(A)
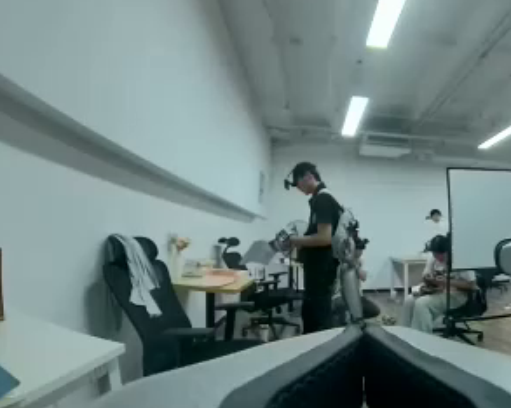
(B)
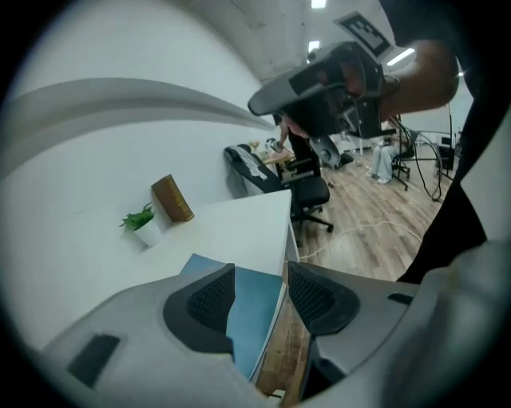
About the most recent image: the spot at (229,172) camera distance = 4 feet
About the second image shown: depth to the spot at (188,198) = 2 feet
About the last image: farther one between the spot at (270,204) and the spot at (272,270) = the spot at (270,204)
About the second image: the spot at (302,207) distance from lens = 3 feet
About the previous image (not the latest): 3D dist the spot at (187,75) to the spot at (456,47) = 10 feet
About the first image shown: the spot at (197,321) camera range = 9 feet
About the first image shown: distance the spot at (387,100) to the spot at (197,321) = 14 feet
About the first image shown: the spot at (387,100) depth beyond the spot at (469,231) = 7 feet
